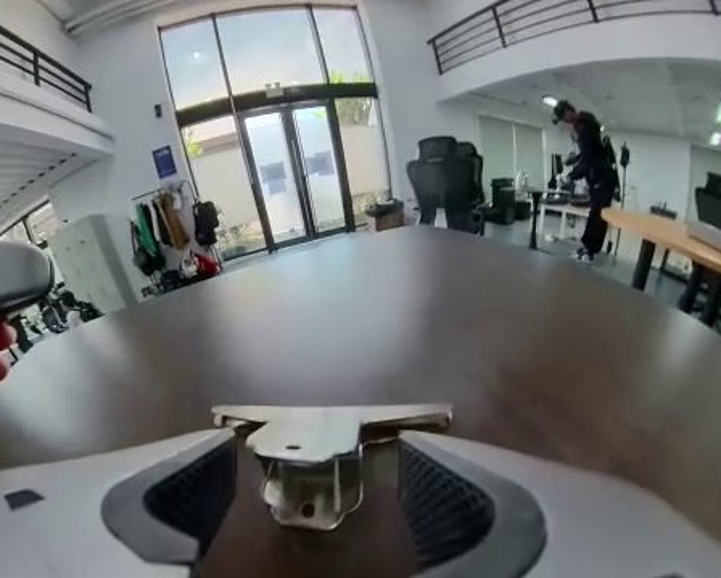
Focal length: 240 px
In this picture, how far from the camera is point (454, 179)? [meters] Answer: 1.700
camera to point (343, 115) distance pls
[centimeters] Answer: 392.9
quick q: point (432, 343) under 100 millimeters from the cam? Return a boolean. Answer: false
